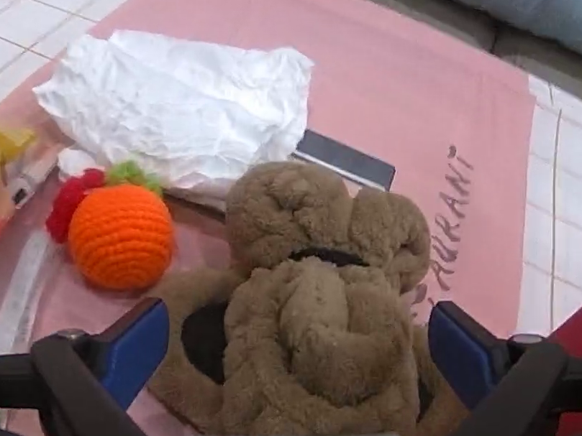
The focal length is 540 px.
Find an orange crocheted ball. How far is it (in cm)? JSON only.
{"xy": [122, 228], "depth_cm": 18.9}
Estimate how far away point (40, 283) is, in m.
0.200
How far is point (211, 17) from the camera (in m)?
0.349
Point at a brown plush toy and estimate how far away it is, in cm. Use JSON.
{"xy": [302, 341], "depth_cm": 15.5}
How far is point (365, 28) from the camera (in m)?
0.384
